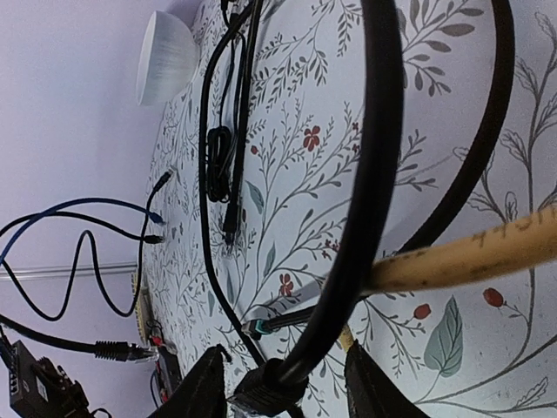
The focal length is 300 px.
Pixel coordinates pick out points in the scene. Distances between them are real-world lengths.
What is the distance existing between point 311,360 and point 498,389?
0.076 meters

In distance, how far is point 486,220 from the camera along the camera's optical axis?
3.26 inches

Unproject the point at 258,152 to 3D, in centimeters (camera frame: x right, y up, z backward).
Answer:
(-1.5, 3.8, -20.5)

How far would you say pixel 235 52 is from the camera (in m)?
0.236

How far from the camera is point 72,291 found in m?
0.794

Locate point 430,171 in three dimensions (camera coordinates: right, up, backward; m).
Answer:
(0.056, 0.014, -0.101)

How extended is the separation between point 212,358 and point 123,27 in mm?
431

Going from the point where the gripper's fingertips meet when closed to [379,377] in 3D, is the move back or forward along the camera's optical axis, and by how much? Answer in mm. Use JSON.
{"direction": "back", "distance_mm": 25}

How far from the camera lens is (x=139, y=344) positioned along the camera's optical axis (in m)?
0.819

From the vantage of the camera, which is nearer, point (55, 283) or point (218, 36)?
point (218, 36)

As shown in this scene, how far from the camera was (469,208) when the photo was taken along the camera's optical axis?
0.289 ft

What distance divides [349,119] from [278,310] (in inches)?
5.06

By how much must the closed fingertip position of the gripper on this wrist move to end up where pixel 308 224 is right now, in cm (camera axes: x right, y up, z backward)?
(1.4, 4.3, -6.9)

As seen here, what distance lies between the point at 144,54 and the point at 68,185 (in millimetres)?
372

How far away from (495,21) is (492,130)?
1.51 inches

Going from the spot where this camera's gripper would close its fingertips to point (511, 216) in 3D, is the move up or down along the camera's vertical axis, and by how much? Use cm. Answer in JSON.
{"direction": "up", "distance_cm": 5.0}

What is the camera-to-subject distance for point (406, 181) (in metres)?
0.110

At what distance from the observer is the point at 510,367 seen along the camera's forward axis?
7.0 centimetres

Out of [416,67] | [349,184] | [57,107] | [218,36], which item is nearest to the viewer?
[416,67]

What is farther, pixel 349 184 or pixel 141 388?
pixel 141 388

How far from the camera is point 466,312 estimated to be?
8.8cm

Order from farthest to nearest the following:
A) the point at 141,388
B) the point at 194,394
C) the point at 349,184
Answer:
the point at 141,388 > the point at 349,184 > the point at 194,394

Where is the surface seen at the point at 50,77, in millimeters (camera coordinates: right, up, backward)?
(-348, 198, -325)

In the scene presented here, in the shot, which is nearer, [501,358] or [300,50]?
[501,358]

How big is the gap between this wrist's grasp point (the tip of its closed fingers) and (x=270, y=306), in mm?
108

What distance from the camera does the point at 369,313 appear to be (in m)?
0.127
